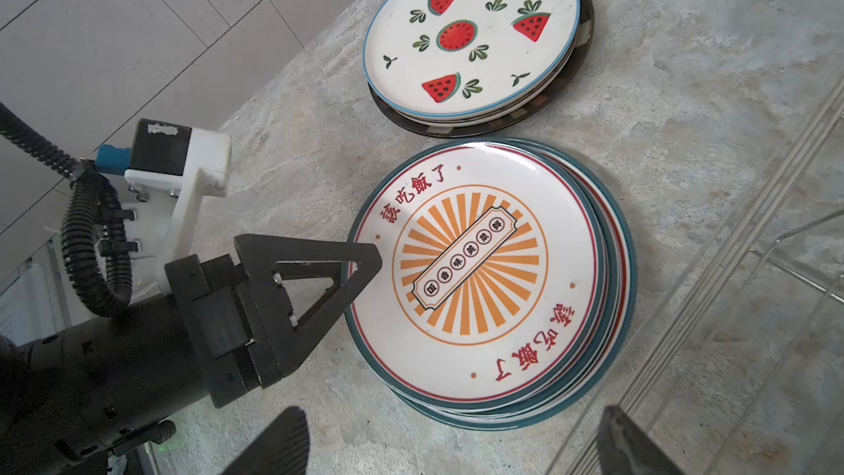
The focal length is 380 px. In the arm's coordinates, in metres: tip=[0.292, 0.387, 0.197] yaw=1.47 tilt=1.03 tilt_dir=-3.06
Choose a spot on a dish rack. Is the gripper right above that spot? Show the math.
Dish rack: pixel (811, 387)
Where the gripper would land: (518, 442)
Offset right in the image ≈ 0.168 m
Offset up in the image ≈ 0.023 m
Image right, in the arm's axes = (cos(yaw), sin(yaw)) = (cos(1.47), sin(1.47)) = (0.101, 0.995)
Image up, in the arm's axes = (-sin(yaw), cos(yaw)) = (-0.995, 0.101)
Move = offset right × image right + offset up × image up = 0.168 × (0.101, 0.995) + 0.023 × (-0.995, 0.101) = (-0.006, 0.169) m
Target = tip + move = (0.292, 0.387) + (-0.006, 0.169) = (0.286, 0.556) m
Length of the move = √((-0.006)² + 0.169²) = 0.169 m
Lined up (within 0.02 m)? 0.169 ≥ 0.02, so no
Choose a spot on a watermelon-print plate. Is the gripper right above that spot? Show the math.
Watermelon-print plate: pixel (471, 33)
Where the gripper would land: (518, 442)
Offset right in the image ≈ -0.006 m
Offset up in the image ≈ 0.320 m
Image right, in the arm's axes = (cos(yaw), sin(yaw)) = (cos(1.47), sin(1.47)) = (0.101, 0.995)
Image up, in the arm's axes = (-sin(yaw), cos(yaw)) = (-0.995, 0.101)
Move = offset right × image right + offset up × image up = -0.006 × (0.101, 0.995) + 0.320 × (-0.995, 0.101) = (-0.319, 0.026) m
Target = tip + move = (0.292, 0.387) + (-0.319, 0.026) = (-0.027, 0.413) m
Length of the move = √((-0.319)² + 0.026²) = 0.320 m
Lined up (within 0.02 m)? 0.320 ≥ 0.02, so no
